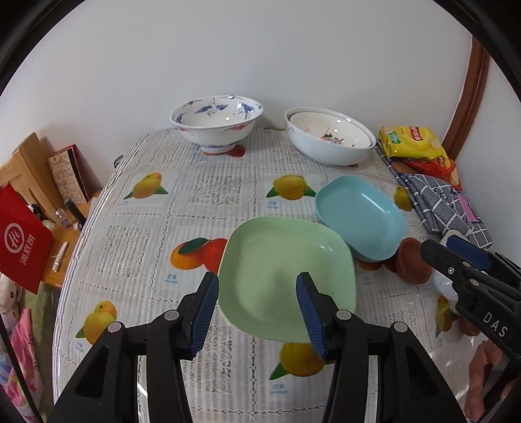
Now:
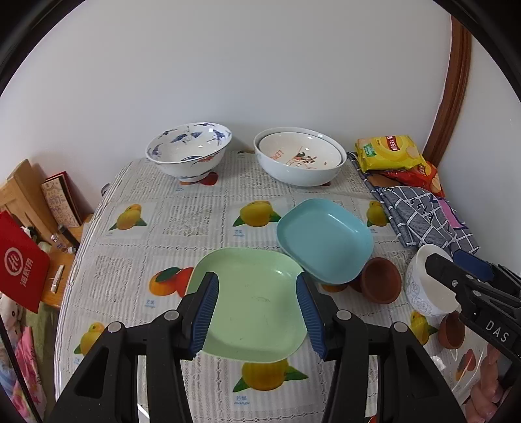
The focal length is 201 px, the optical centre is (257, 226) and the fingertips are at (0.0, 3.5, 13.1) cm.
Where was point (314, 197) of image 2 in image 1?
[347, 175]
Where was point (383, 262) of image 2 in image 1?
[415, 243]
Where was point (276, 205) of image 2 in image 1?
[309, 180]
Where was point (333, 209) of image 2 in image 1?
[366, 188]
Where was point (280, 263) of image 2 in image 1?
[320, 236]
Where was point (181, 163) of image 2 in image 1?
[211, 130]
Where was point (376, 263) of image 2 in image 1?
[410, 244]
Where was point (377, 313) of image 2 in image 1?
[409, 294]
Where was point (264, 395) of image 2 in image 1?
[304, 381]
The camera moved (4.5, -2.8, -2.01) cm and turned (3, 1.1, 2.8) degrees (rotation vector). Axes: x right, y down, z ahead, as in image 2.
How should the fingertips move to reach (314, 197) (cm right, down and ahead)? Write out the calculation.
In image 1: (347, 175)
Lens distortion: too large to triangulate
Depth by eye ~ 33.4 cm
Right of the camera ~ 9.8 cm
Down from the camera ~ -4.9 cm
From the fingertips = (right, down, depth) - fingertips = (9.8, -4.9, 33.4) - (0.0, 3.5, 13.1) = (9.8, -8.4, 20.3) cm
If I closed now, would that point be between the fingertips? no
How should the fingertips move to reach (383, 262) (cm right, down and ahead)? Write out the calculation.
In image 1: (415, 243)
Lens distortion: too large to triangulate
Depth by eye ~ 25.3 cm
Right of the camera ~ 18.7 cm
Down from the camera ~ 5.3 cm
From the fingertips = (right, down, depth) - fingertips = (18.7, 5.3, 25.3) - (0.0, 3.5, 13.1) = (18.7, 1.8, 12.2) cm
If I closed now, would that point be between the fingertips? no
